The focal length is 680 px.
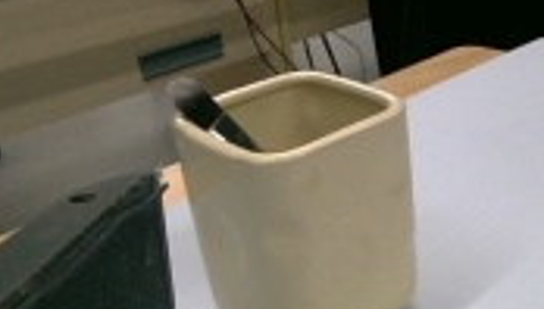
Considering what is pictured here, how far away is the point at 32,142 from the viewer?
2281 millimetres

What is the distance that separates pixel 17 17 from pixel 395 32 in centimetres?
79.0

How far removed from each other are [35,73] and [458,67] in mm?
1021

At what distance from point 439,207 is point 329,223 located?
0.159 metres

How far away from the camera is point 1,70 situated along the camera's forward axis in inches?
56.39

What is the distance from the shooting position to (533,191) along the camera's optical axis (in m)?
0.407

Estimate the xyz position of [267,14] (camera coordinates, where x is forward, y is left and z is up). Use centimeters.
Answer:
(172.0, 0.4, 35.0)

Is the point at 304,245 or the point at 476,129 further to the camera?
the point at 476,129

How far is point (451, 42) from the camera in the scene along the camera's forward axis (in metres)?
1.538

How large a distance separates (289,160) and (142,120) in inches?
83.43

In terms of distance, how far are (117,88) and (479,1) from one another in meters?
0.817

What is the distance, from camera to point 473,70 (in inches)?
24.62

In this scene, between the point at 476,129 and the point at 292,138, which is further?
the point at 476,129

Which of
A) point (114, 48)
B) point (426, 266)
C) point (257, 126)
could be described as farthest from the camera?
point (114, 48)

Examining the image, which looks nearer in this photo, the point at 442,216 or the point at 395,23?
the point at 442,216

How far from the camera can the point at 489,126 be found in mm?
504

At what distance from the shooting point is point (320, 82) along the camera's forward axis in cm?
32.7

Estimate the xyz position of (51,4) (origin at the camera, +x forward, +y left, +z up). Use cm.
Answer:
(144.1, 42.1, 29.5)

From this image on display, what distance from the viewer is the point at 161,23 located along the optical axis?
5.180ft

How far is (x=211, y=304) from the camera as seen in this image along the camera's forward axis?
36.1cm

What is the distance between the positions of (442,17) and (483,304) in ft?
4.274

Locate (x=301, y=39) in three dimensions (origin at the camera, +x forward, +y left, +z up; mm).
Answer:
(1799, -84, 304)

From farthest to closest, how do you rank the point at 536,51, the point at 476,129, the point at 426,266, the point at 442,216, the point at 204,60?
the point at 204,60
the point at 536,51
the point at 476,129
the point at 442,216
the point at 426,266
